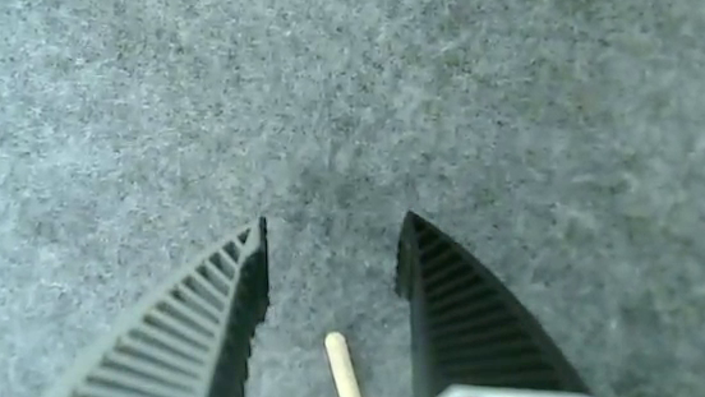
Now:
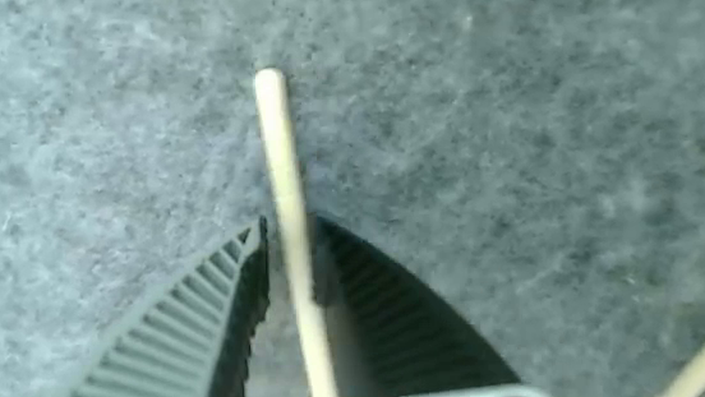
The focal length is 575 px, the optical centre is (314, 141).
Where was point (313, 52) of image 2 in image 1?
[312, 313]
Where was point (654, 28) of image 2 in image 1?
[560, 298]
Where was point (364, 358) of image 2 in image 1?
on the gripper
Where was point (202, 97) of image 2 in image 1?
hidden
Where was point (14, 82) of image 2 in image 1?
[92, 334]
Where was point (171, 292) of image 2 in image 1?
on the gripper
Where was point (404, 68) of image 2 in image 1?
[379, 325]
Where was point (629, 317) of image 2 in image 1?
out of view
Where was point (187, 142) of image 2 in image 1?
hidden
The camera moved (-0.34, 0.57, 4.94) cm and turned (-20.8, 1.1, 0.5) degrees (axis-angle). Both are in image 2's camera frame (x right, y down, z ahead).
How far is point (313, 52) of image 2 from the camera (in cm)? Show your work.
Match in image 1: (312, 313)
Lens distortion: small
Without the rotation = (312, 313) rotated by (20.8, -1.1, -0.5) degrees = (302, 99)
Shift in y = 99 − 52 = 47 px
Pixels from centre = 99 − 141 = -42 px
Depth = (focal length × move down − pixels from centre × move ahead) ÷ shift = (575 × 0.57 − (-42) × 4.94) ÷ 47 = (327.75 − (-207.48)) ÷ 47 = 535.23 ÷ 47 = 11.4 cm
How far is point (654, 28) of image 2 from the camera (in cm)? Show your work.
Match in image 1: (560, 298)
Lens distortion: small
Without the rotation = (560, 298) rotated by (20.8, -1.1, -0.5) degrees = (540, 83)
Shift in x = 540 − 654 = -114 px
Pixels from centre = 540 − 314 = 226 px
Depth = (focal length × move right − pixels from centre × move ahead) ÷ shift = (575 × (-0.34) − 226 × 4.94) ÷ (-114) = (-195.5 − 1116.44) ÷ (-114) = -1311.94 ÷ (-114) = 11.5 cm
